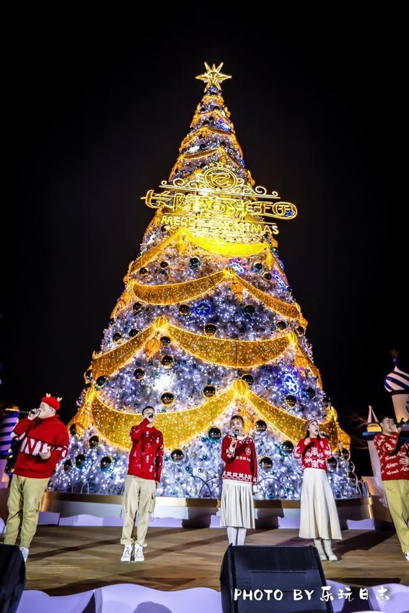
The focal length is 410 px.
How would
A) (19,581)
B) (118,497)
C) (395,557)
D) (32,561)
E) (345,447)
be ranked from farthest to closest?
(345,447) → (118,497) → (395,557) → (32,561) → (19,581)

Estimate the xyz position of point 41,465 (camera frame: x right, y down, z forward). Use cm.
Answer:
(-153, 149, 390)

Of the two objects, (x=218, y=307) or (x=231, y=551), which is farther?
(x=218, y=307)

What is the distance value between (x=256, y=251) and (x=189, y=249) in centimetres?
127

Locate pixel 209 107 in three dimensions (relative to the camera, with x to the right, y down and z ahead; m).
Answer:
(0.11, -4.63, 9.66)

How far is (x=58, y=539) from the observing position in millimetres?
4801

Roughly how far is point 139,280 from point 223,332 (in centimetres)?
185

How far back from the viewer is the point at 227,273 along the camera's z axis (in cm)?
731

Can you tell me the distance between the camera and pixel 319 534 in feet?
13.8

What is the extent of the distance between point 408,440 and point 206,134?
804 cm

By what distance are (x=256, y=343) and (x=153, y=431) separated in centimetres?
287

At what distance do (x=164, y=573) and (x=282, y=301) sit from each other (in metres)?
4.98

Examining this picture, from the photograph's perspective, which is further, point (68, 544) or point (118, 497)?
point (118, 497)

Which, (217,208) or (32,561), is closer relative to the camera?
(32,561)

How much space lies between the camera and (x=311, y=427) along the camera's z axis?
4.62 m

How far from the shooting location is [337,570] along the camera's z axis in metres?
3.61

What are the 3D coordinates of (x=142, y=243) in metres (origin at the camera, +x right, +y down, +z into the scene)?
(-1.24, -1.26, 8.28)

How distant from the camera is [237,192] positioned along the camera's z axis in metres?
7.74

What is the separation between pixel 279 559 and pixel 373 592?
99cm

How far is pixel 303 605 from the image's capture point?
2.15 meters

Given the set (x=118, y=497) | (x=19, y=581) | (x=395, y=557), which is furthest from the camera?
(x=118, y=497)

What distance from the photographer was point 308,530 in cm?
426

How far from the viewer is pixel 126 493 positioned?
421 centimetres
